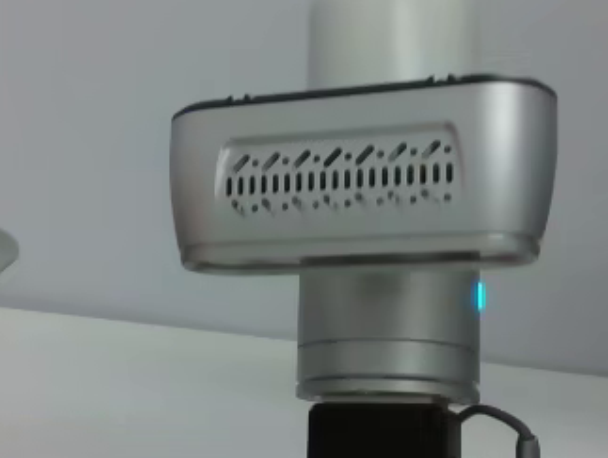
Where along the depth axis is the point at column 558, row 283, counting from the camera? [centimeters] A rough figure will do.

83 centimeters

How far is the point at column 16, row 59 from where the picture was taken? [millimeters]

848 millimeters

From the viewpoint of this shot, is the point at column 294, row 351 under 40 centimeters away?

no

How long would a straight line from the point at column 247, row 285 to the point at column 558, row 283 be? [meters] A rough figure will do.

0.22 meters

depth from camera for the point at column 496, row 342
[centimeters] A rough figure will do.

84 centimeters

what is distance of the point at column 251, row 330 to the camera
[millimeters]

867 millimeters

